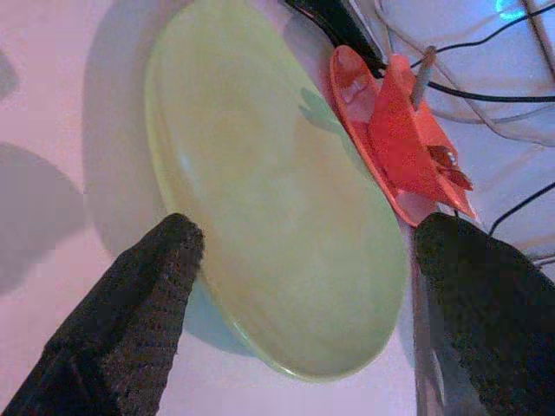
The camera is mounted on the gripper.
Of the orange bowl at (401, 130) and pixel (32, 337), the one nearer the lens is pixel (32, 337).
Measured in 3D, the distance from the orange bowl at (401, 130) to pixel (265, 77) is 154 mm.
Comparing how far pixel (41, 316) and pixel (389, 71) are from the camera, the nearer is pixel (41, 316).
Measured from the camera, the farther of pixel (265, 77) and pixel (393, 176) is pixel (393, 176).
